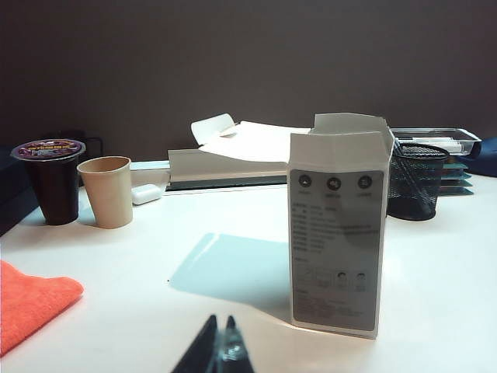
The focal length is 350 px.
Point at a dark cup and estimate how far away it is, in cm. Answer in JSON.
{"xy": [50, 167], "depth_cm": 49.5}
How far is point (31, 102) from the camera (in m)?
0.695
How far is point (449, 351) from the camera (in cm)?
31.0
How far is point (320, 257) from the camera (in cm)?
30.3
